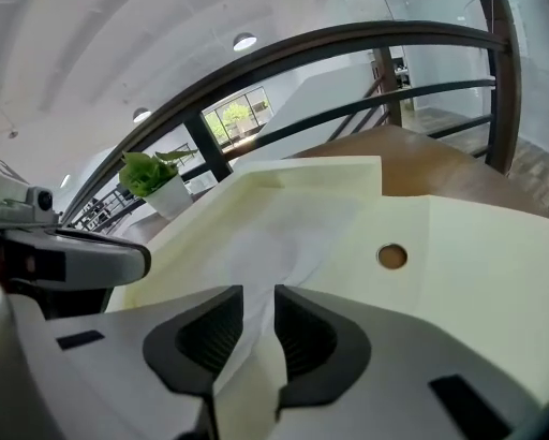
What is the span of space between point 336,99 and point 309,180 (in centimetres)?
194.9

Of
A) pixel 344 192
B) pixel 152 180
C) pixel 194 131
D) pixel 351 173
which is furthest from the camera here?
pixel 194 131

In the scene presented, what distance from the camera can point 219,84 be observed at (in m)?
0.32

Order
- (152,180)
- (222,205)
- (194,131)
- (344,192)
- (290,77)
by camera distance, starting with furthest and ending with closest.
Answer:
1. (290,77)
2. (194,131)
3. (152,180)
4. (222,205)
5. (344,192)

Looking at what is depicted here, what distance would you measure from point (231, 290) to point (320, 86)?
81.91 inches

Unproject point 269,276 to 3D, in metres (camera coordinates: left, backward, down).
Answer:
(0.004, -0.164, 0.058)

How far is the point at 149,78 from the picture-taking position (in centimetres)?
272.2

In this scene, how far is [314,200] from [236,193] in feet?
0.39

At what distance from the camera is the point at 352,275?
0.14 m

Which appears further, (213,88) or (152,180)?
(213,88)

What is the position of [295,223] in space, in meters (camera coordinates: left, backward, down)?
(-0.026, -0.206, 0.005)

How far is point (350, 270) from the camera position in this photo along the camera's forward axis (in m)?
0.14

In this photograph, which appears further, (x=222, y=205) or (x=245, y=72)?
(x=245, y=72)

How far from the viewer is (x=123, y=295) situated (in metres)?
0.13

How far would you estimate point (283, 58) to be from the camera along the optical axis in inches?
11.84

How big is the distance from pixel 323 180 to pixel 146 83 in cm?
579.2

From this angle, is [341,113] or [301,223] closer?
[301,223]

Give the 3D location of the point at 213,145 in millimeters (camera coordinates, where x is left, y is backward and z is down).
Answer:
(184, -447, -230)

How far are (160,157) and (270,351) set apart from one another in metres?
0.38

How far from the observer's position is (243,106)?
480.6cm

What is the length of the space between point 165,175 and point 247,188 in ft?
0.62

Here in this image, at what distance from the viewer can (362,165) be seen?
164mm

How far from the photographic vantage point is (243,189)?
0.847 feet
